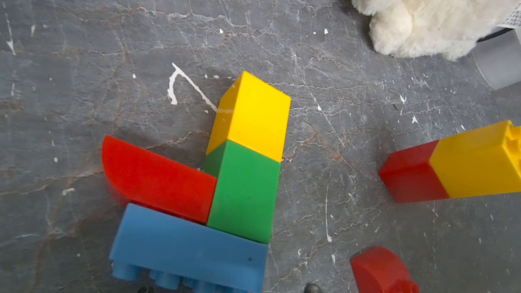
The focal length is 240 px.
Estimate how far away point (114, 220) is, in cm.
11.4
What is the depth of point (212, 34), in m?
0.163
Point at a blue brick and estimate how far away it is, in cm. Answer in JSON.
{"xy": [187, 248], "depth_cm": 9.5}
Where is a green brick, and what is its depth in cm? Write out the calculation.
Location: (242, 190)
Endpoints: (232, 234), (244, 147)
Size in the image = √((244 − 232)² + (234 − 147)²) = 88 px
Actual size ≈ 3.9 cm
Distance = focal length × actual size / size in the image = 240 × 3.9 / 88 = 10.6 cm
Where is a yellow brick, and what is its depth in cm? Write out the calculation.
Location: (252, 116)
Endpoints: (245, 147), (257, 78)
Size in the image = √((257 − 245)² + (147 − 78)²) = 70 px
Actual size ≈ 3.7 cm
Distance = focal length × actual size / size in the image = 240 × 3.7 / 70 = 12.7 cm
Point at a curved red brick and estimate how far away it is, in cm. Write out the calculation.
Location: (156, 179)
Endpoints: (102, 165), (210, 206)
Size in the image = √((210 − 102)² + (206 − 165)²) = 116 px
Actual size ≈ 4.4 cm
Distance = focal length × actual size / size in the image = 240 × 4.4 / 116 = 9.1 cm
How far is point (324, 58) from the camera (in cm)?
21.0
